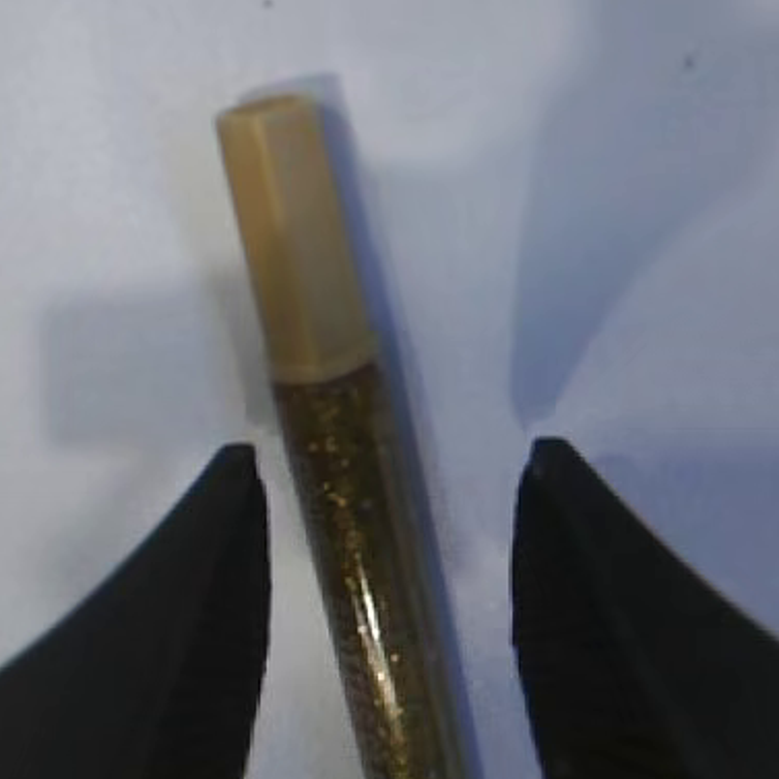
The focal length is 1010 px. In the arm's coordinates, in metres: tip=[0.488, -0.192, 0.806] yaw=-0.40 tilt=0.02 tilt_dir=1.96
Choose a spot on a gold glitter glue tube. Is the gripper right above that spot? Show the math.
Gold glitter glue tube: at (339, 486)
Going straight down, the gripper lands at: (385, 455)
Error right in the picture ~ -0.006 m
Error up in the picture ~ -0.004 m
Picture right, in the arm's axes = (cos(yaw), sin(yaw)) = (cos(-0.40), sin(-0.40)) = (0.921, -0.389)
Picture up, in the arm's axes = (-sin(yaw), cos(yaw)) = (0.389, 0.921)
Move = error right * picture right + error up * picture up = -0.006 * (0.921, -0.389) + (-0.004) * (0.389, 0.921) = (-0.007, -0.001) m
Target = tip + move = (0.488, -0.192) + (-0.007, -0.001) = (0.481, -0.193) m
Distance to move = sqrt((-0.007)**2 + (-0.001)**2) = 0.007 m
Lined up (within 0.02 m)? 0.007 < 0.02, so yes
